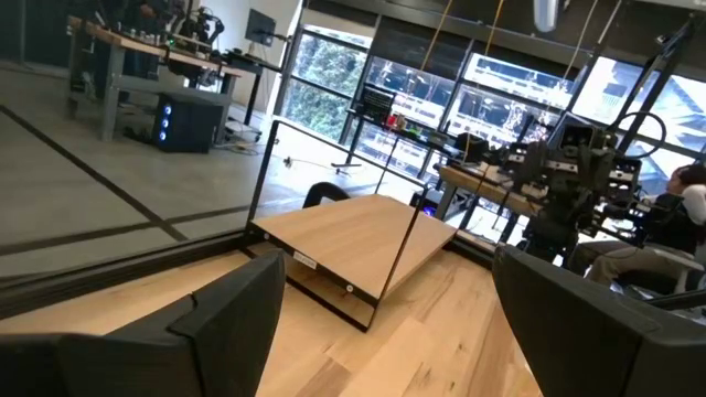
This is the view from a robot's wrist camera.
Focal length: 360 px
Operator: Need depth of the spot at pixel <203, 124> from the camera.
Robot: 305 centimetres
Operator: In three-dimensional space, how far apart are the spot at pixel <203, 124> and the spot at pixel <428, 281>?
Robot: 295 centimetres
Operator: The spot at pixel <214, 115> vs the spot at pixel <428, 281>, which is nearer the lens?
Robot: the spot at pixel <428, 281>
